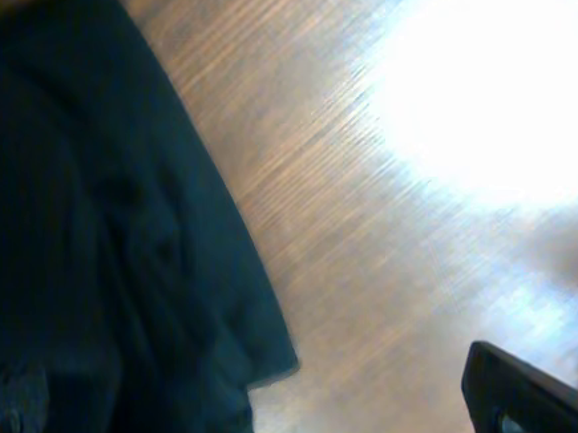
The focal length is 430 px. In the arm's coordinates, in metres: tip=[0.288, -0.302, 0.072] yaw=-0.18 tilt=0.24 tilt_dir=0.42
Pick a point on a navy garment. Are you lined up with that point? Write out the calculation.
Navy garment: at (43, 247)
Going straight down, the gripper lands at: (216, 236)
Gap right in the image ≈ -0.062 m
Gap up in the image ≈ 0.001 m
Image right, in the arm's axes = (cos(yaw), sin(yaw)) = (cos(-0.18), sin(-0.18)) = (0.984, -0.179)
Image up, in the arm's axes = (-sin(yaw), cos(yaw)) = (0.179, 0.984)
Move = gap right × image right + gap up × image up = -0.062 × (0.984, -0.179) + 0.001 × (0.179, 0.984) = (-0.061, 0.012) m
New position = tip + move = (0.288, -0.302) + (-0.061, 0.012) = (0.227, -0.290) m
Distance to move = √((-0.061)² + 0.012²) = 0.062 m
Lined up (within 0.02 m)? 0.062 ≥ 0.02, so no
